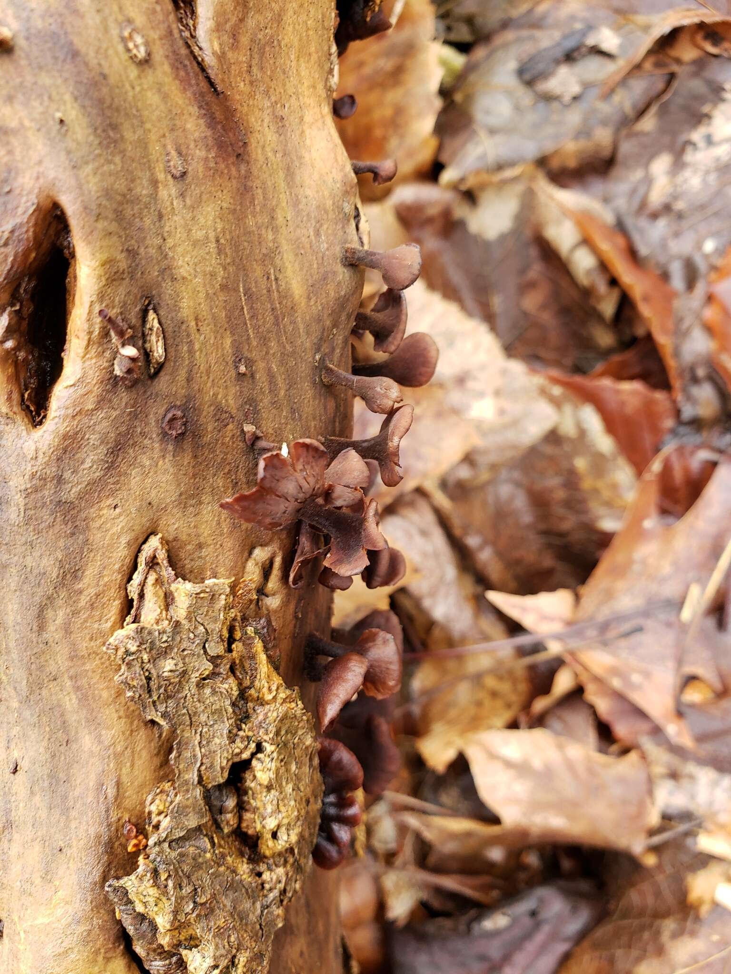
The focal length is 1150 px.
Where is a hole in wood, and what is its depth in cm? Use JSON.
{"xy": [41, 320], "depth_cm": 17.7}
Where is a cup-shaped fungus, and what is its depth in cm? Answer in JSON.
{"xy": [313, 501], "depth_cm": 17.9}
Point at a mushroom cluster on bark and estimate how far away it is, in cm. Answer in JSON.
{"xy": [350, 532], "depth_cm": 18.3}
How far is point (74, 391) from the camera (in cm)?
17.4
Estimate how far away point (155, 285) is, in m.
0.178
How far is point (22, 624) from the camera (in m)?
0.180
